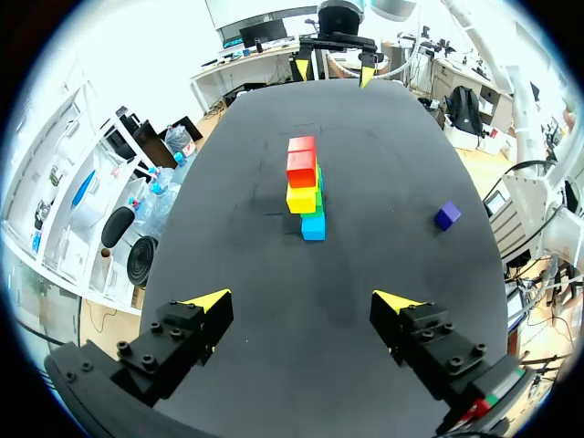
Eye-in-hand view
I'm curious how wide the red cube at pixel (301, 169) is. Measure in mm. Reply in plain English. The real-world width of the red cube at pixel (301, 169) is close to 31 mm.
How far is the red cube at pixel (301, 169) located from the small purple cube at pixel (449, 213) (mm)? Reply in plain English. The red cube at pixel (301, 169) and the small purple cube at pixel (449, 213) are 235 mm apart.
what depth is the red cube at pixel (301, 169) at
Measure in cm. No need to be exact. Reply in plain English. The range from the camera to the red cube at pixel (301, 169) is 20 cm.
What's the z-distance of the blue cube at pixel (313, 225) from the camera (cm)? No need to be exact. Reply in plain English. From the viewpoint of this photo, the blue cube at pixel (313, 225) is 26 cm away.
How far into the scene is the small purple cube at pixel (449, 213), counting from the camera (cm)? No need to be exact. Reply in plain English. Along the camera's viewing axis, the small purple cube at pixel (449, 213) is 23 cm out.
